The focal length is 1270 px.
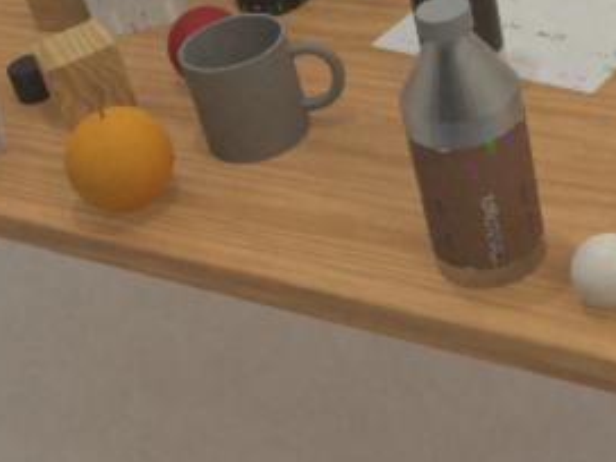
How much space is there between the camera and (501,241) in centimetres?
75.5

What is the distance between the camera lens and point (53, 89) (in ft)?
3.379

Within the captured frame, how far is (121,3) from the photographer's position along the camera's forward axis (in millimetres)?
1160

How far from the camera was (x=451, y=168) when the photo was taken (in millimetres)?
726

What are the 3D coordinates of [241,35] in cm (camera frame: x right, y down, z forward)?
(-5.2, -15.1, 97.4)

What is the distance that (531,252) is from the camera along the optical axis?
2.529ft

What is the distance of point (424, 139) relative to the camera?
72.2cm

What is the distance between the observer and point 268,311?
1.896 meters

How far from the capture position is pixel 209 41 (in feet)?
3.181

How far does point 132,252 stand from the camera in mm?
910

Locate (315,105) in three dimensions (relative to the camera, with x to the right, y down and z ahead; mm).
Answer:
(6, -95, 954)
